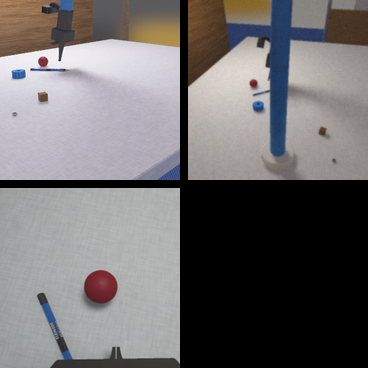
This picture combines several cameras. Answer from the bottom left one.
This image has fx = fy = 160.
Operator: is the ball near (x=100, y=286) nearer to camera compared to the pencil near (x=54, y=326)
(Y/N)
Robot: Y
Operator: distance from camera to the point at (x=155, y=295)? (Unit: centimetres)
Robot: ~17.6 cm
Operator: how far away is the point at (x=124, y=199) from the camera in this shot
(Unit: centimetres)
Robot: ~21.8 cm
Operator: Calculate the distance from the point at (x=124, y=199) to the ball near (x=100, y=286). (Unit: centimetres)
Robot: ~13.8 cm
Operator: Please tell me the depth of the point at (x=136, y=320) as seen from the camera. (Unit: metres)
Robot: ~0.172 m
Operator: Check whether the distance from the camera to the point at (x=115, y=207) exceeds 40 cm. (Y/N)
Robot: N
